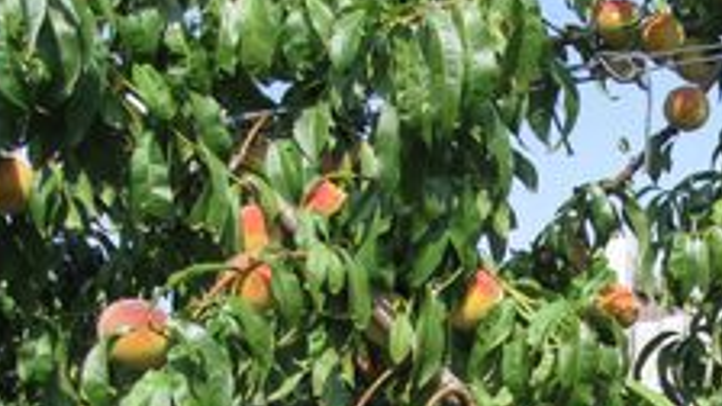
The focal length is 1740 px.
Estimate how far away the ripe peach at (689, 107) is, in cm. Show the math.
Edges: (663, 107), (710, 107)
True size ≈ 5.7 cm
Size in pixels = 710 - 663 = 47 px
Depth = focal length × true size / size in pixels = 1740 × 5.7 / 47 = 211.0 cm
